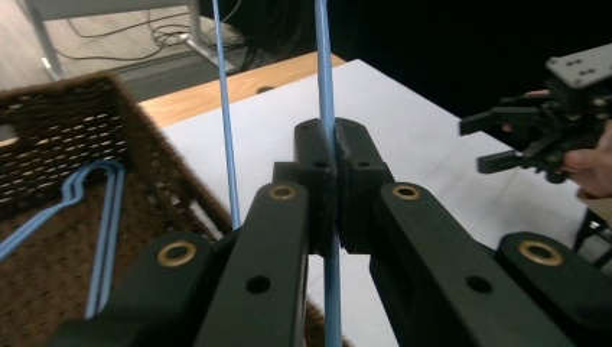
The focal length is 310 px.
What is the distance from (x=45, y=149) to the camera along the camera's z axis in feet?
1.003

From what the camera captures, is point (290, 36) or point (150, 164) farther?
point (290, 36)

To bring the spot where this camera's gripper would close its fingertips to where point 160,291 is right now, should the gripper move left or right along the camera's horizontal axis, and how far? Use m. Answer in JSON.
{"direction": "left", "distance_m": 0.030}

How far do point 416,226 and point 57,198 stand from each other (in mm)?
385

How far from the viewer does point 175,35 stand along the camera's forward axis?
78.66 inches

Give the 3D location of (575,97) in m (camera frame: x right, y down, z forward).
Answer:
(0.273, -0.077, 0.315)

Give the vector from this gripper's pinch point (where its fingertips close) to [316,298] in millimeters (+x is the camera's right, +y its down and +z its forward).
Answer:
(6, 127, 200)

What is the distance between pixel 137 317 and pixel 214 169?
36.4cm

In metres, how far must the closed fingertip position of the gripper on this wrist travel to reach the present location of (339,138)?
0.010

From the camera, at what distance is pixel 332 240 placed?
9.4 centimetres

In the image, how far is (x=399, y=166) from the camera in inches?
18.71

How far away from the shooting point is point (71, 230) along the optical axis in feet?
1.002

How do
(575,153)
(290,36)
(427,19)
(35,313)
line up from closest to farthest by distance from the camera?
1. (35,313)
2. (575,153)
3. (427,19)
4. (290,36)

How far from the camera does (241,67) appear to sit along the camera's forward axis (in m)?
1.853

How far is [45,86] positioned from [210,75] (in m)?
1.617

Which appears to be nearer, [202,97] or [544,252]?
[544,252]

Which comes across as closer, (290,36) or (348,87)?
(348,87)

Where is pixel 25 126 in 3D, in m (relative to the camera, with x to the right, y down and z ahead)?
(-0.253, -0.042, 0.280)

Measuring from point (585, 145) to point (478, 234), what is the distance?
0.497ft

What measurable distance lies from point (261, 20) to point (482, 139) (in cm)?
161.3

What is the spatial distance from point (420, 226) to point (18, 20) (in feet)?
8.011

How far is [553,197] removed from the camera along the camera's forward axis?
488 millimetres

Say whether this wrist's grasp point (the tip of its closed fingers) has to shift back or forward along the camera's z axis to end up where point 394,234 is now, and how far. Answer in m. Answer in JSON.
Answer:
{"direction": "back", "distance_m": 0.036}

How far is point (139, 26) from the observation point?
2002mm

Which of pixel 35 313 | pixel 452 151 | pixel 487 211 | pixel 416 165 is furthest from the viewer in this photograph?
pixel 452 151

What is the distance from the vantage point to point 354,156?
0.092 meters

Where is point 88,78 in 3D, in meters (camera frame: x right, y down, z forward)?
(-0.206, -0.090, 0.295)
